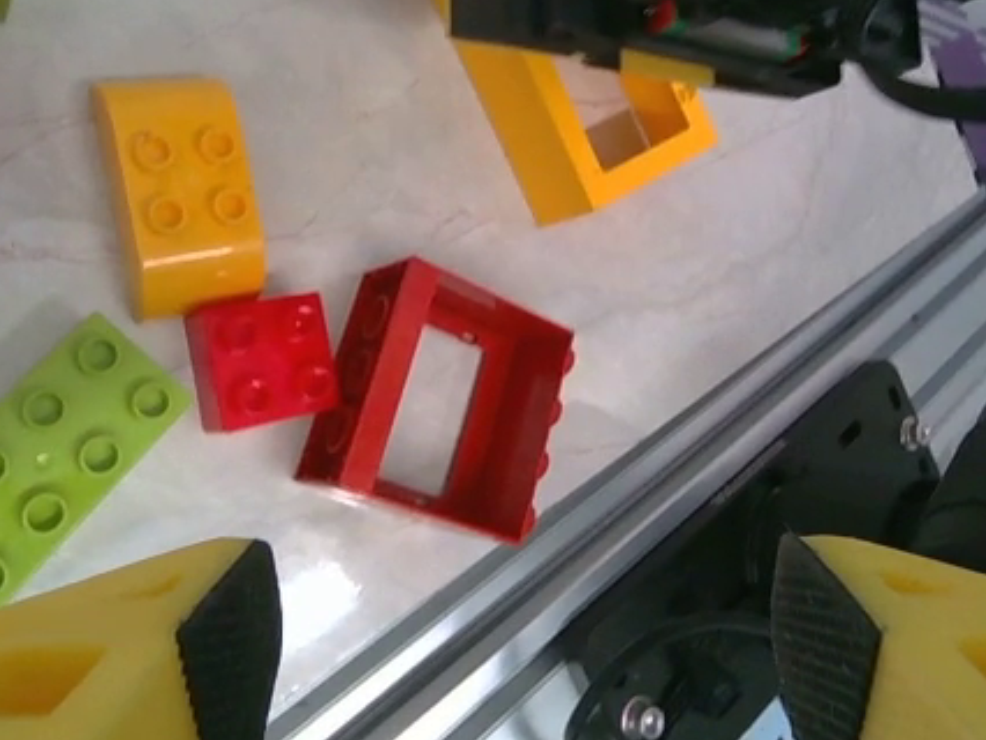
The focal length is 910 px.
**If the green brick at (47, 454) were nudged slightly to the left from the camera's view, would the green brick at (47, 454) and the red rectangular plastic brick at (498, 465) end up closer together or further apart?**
further apart

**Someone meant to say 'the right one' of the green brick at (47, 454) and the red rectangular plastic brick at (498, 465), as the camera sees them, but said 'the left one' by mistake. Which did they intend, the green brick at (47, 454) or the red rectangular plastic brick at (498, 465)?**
the red rectangular plastic brick

